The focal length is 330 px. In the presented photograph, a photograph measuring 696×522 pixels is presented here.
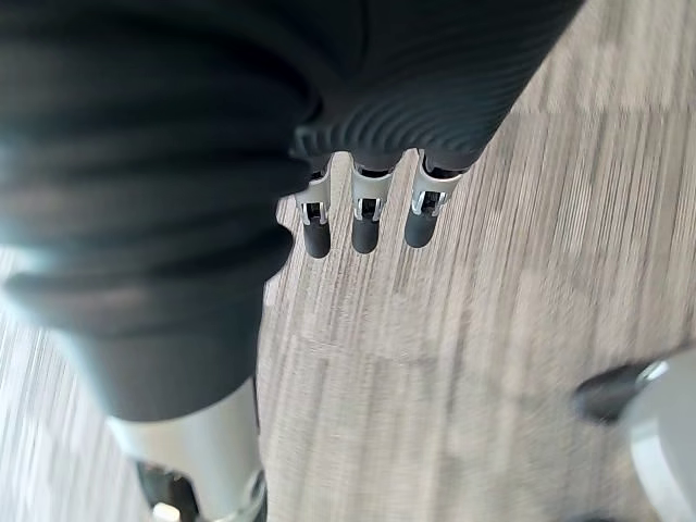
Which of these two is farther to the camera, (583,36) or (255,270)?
(583,36)

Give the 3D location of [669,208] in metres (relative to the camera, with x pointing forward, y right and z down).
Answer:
(0.431, 0.436, -0.089)

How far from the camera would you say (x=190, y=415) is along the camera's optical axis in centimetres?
6.3

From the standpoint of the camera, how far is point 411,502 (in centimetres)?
52.0

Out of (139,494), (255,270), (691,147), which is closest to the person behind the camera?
(255,270)

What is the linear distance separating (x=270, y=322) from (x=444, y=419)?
1.178 ft

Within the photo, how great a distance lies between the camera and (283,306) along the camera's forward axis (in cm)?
64.7

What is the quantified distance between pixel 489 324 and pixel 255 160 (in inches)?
20.56

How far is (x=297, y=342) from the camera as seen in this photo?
626 mm

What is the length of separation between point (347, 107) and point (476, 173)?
0.531 m

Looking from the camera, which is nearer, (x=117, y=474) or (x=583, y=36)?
(x=583, y=36)

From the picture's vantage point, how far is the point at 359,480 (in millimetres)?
554

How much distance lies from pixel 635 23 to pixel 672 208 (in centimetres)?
28.2

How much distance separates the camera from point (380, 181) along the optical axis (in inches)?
5.52

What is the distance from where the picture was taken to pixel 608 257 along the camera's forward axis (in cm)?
45.4

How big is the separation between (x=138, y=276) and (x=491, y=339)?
530mm

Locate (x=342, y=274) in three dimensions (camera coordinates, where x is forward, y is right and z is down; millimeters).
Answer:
(604, 2, 0)

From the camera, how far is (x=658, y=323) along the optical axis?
1.397 feet

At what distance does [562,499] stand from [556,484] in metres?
0.020

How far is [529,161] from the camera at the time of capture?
1.651 feet

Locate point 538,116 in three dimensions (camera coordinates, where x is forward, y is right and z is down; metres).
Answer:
(0.504, 0.304, -0.243)

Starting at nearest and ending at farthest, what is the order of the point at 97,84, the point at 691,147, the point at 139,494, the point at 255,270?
1. the point at 97,84
2. the point at 255,270
3. the point at 691,147
4. the point at 139,494

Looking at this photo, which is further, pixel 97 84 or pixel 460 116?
pixel 460 116
